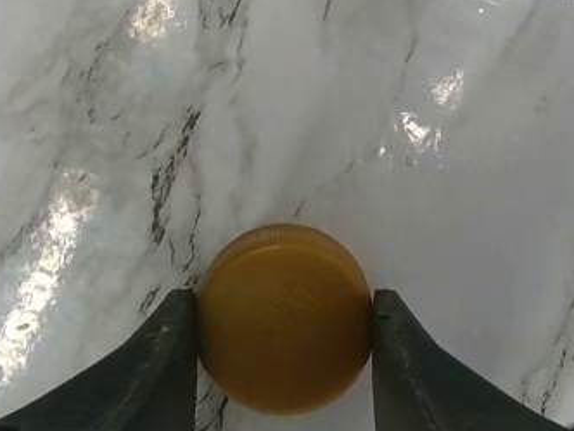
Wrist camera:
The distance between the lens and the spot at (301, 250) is 137 mm.
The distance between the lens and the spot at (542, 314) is 154 mm.
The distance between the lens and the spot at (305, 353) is 140 mm.
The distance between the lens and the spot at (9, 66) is 149 mm.
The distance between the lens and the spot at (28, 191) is 152 mm.
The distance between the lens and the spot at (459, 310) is 154 mm.
